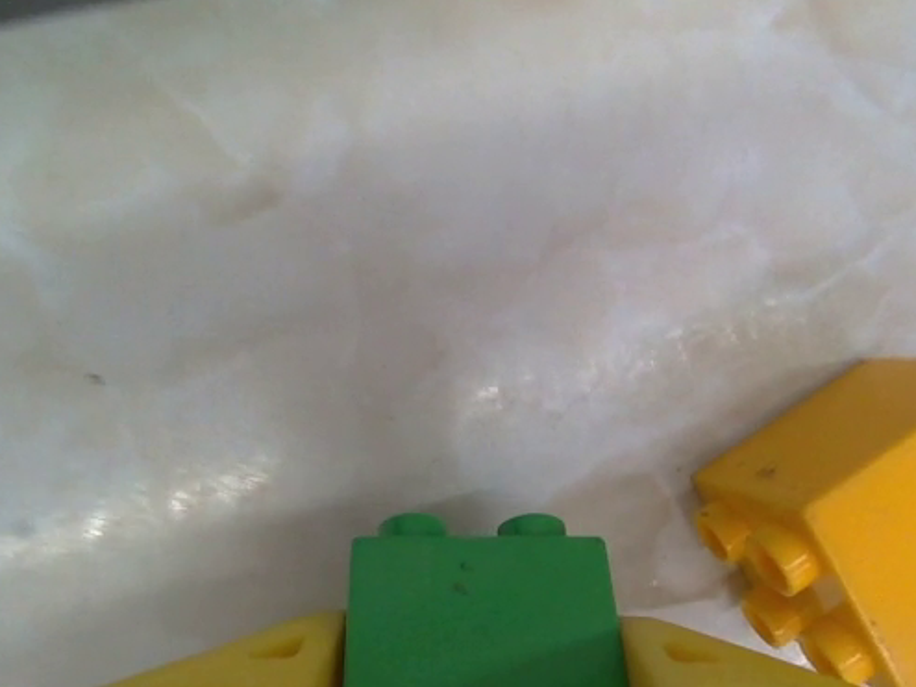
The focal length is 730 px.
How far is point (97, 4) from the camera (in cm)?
10.5
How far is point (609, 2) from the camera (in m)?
0.12
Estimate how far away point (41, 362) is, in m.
0.10
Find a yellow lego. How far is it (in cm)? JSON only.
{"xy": [907, 519], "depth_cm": 9.2}
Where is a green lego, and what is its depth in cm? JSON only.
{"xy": [483, 667], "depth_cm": 8.0}
